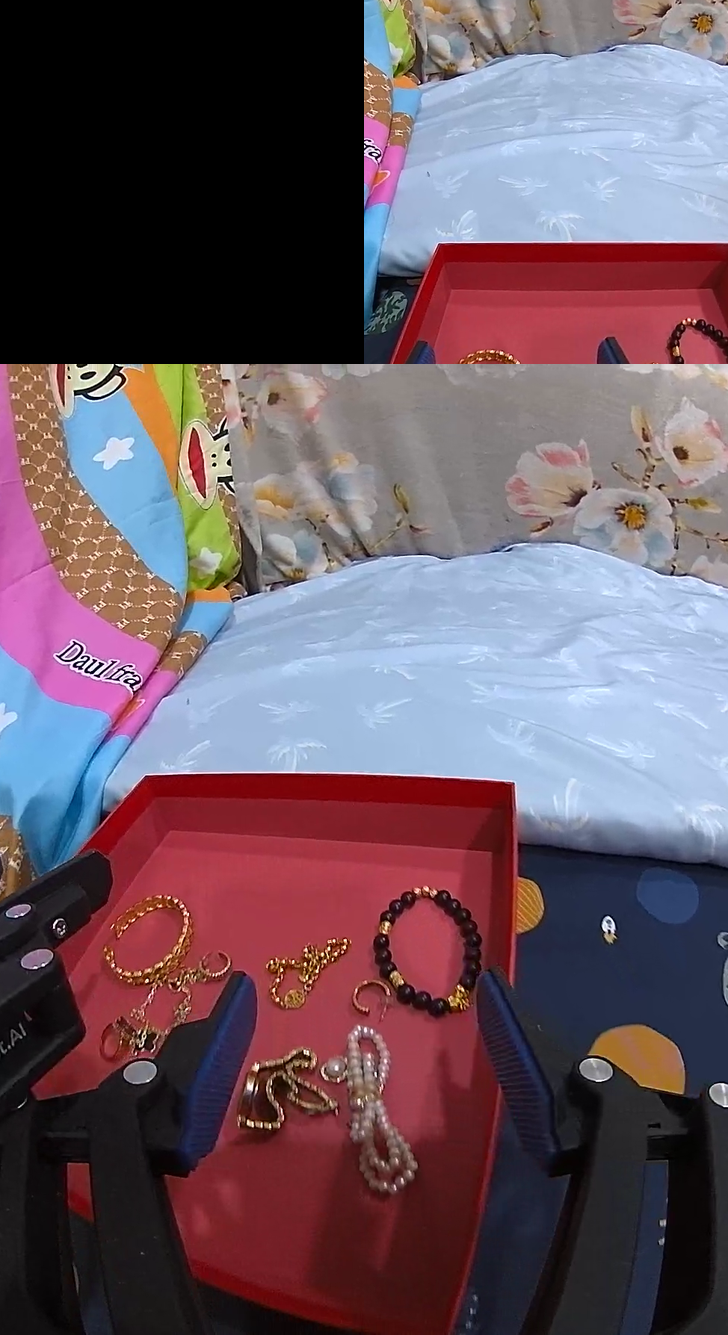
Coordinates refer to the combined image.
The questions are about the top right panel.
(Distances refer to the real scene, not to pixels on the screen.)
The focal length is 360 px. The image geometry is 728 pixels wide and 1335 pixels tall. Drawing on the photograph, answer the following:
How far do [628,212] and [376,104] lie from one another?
1.163 feet

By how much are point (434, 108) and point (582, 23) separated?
53.5 cm

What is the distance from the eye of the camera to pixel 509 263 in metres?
0.265

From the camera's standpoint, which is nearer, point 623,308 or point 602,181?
point 623,308

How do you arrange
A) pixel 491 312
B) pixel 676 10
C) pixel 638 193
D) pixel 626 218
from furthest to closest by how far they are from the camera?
pixel 676 10 → pixel 638 193 → pixel 626 218 → pixel 491 312

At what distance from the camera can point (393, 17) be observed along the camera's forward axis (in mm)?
693

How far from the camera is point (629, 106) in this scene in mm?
633

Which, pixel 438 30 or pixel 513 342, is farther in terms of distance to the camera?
pixel 438 30

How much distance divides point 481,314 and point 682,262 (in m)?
0.164

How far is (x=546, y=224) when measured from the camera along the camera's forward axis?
304mm

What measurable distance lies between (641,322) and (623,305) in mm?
21

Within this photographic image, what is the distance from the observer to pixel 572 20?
0.929 meters

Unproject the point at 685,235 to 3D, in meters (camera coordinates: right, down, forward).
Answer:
(0.123, 0.043, 0.294)

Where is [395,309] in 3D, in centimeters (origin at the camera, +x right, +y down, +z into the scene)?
(-12.5, 10.3, 26.1)

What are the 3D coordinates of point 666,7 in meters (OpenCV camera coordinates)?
(0.339, -0.503, 0.876)

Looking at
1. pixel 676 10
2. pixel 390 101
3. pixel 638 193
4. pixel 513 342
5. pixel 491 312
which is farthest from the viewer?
pixel 676 10

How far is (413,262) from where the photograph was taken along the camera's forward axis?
275mm

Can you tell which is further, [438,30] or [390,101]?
[438,30]

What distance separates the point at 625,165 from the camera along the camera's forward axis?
408 mm

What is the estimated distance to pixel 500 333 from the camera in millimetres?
240

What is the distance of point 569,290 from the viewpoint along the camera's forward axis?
10.81 inches

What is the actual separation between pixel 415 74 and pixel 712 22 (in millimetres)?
828

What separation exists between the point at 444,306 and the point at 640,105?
1.745 ft
